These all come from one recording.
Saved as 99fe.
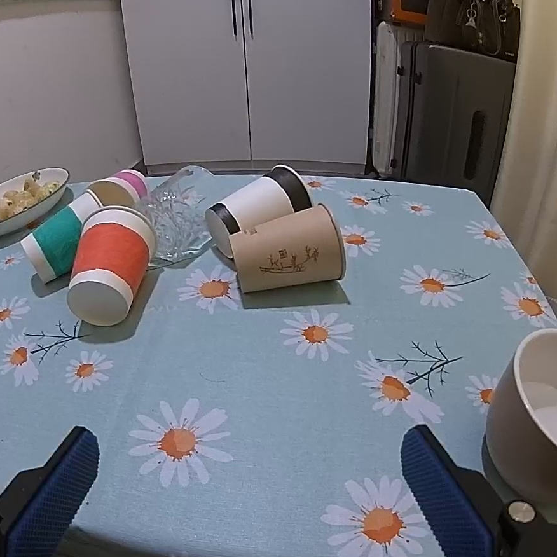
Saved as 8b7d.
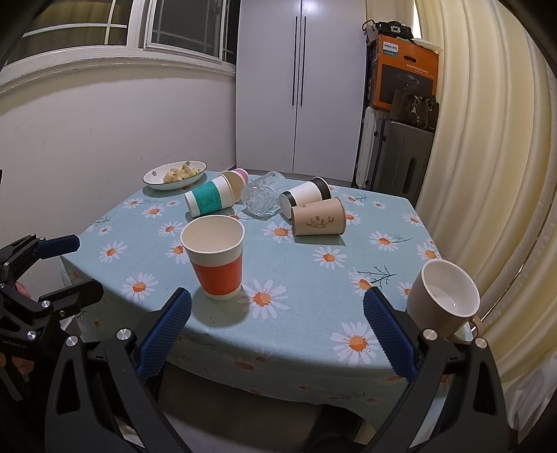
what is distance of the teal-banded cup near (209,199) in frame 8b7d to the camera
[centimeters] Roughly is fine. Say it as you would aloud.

Forty-one centimetres

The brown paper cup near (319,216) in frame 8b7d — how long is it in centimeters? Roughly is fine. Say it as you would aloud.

Nine centimetres

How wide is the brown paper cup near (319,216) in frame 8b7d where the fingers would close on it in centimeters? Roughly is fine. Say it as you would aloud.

Six centimetres

